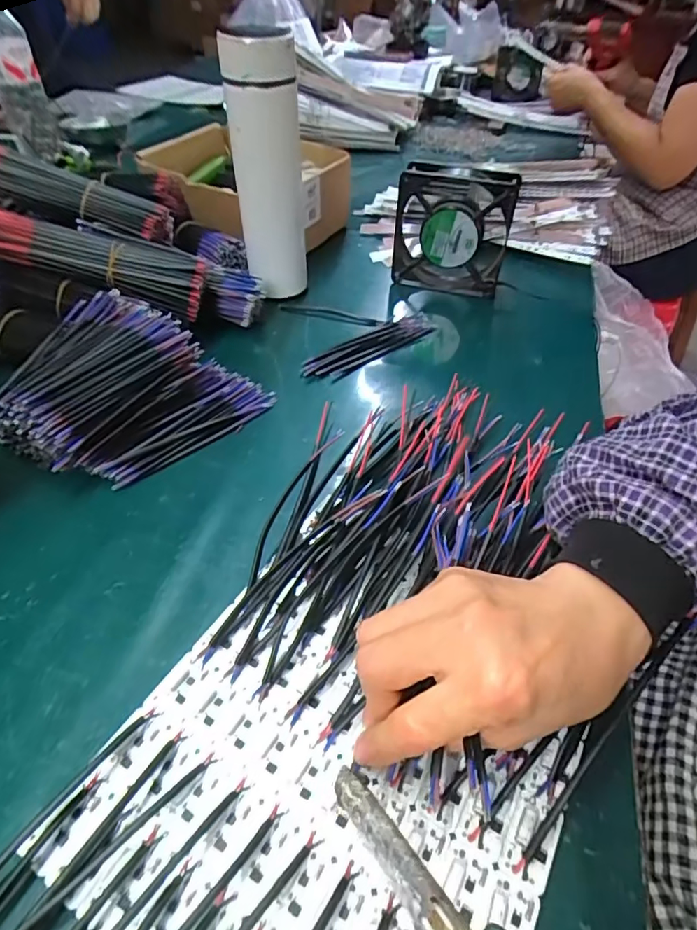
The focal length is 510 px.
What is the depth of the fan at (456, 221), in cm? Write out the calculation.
Edge pixels: (464, 168), (447, 293)
Physical span: about 13.7 cm
Span in pixels = sqrt((464 - 447)^2 + (293 - 168)^2) = 126 px
Distance from the camera = focal length * physical span / span in pixels = 510 * 13.7 / 126 = 55.5 cm
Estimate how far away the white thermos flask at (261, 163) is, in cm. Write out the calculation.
Edge pixels: (254, 27), (278, 300)
Physical span: about 26.8 cm
Span in pixels = sqrt((278 - 254)^2 + (300 - 27)^2) = 274 px
Distance from the camera = focal length * physical span / span in pixels = 510 * 26.8 / 274 = 49.9 cm
